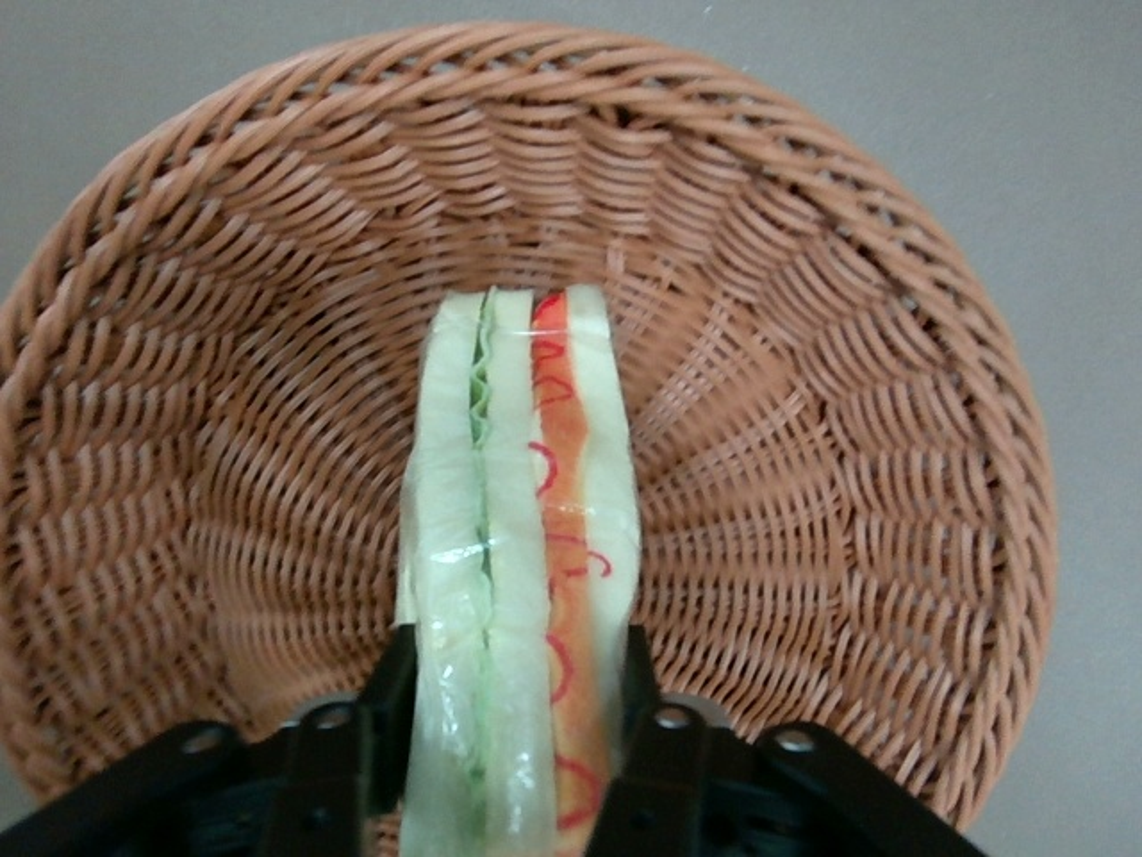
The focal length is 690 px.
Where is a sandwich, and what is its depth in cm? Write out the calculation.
Position in the image: (527, 538)
Endpoints: (398, 571), (639, 571)
Size in the image = 639 - 398 = 241 px
Actual size ≈ 5.3 cm
Depth = focal length · actual size / size in the image = 690 · 5.3 / 241 = 15.2 cm
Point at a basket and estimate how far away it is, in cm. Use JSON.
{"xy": [803, 357], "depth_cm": 20.8}
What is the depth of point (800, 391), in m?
0.213
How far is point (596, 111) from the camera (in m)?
0.166
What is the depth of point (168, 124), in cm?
15.8
